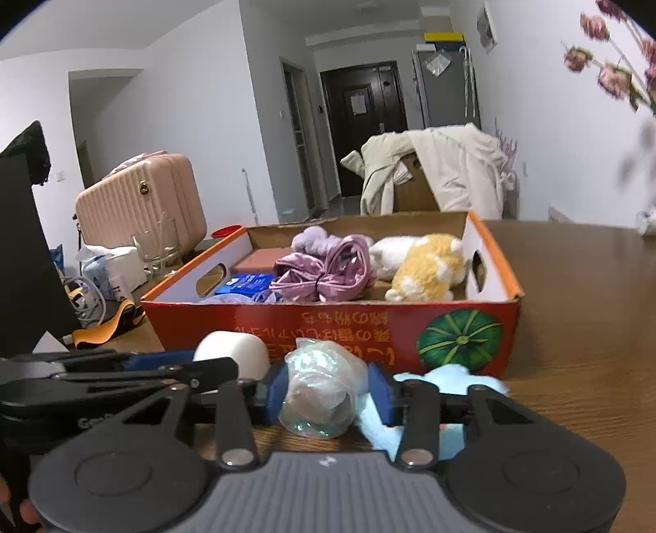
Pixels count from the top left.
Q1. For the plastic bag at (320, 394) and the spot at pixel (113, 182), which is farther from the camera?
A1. spot at pixel (113, 182)

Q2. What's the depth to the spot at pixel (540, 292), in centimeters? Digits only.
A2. 28.6

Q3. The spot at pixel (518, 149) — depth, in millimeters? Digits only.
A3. 1457

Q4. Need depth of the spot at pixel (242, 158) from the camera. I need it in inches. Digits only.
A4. 101.9

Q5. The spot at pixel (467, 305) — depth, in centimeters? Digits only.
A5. 17.3

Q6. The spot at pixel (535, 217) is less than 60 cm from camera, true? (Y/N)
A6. N

